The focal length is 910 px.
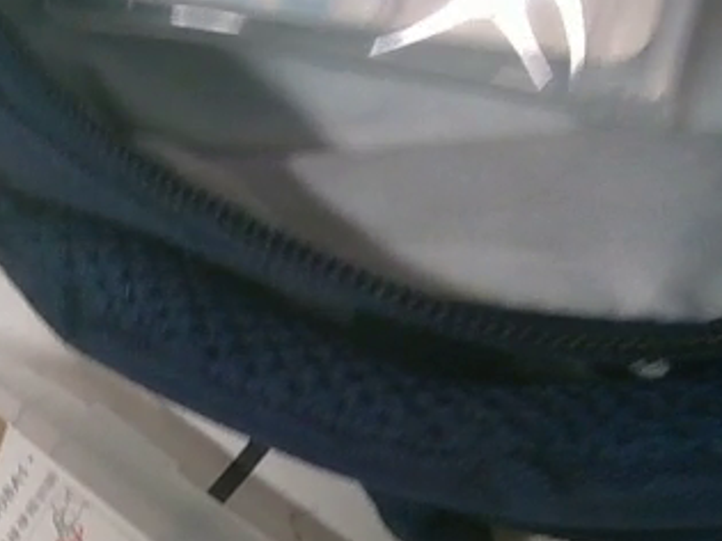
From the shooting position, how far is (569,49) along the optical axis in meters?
0.123

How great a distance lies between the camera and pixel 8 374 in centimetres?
16.9

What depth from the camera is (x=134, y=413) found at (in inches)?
6.23

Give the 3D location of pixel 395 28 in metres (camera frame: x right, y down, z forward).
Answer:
(0.005, -0.032, 0.126)

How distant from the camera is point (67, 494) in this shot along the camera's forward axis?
0.459 ft

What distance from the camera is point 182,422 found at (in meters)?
0.154

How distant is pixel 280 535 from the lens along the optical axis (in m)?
0.141

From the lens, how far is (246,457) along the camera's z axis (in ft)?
0.486

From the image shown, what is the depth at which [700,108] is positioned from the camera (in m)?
0.124

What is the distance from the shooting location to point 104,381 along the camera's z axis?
0.162m
